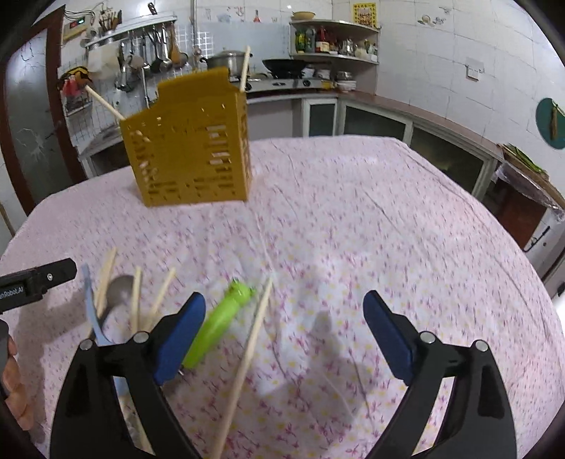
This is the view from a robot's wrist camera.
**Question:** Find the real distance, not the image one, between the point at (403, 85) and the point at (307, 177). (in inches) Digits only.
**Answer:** 67.3

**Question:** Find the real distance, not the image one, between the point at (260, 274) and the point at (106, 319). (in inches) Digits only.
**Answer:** 6.0

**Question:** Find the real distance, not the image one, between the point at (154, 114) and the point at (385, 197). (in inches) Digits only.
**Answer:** 11.7

